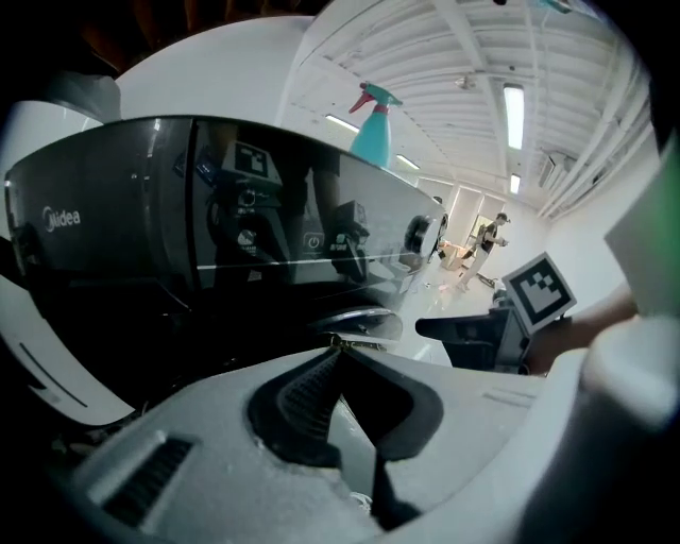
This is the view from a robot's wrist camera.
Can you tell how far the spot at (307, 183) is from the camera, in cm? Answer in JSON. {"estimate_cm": 10.4}
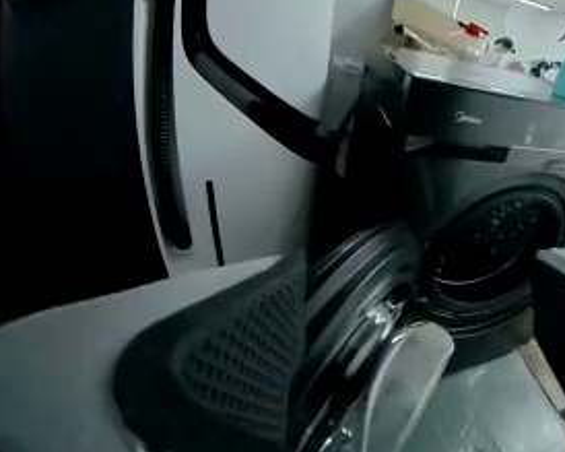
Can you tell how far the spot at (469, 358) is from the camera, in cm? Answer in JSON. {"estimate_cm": 84.7}
